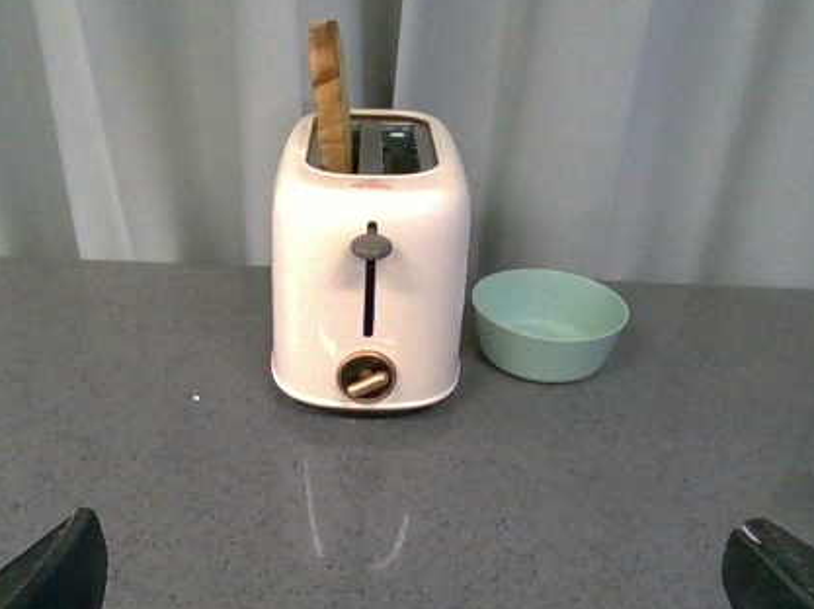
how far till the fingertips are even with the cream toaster ~0.35 meters
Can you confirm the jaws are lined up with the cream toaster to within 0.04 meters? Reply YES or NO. NO
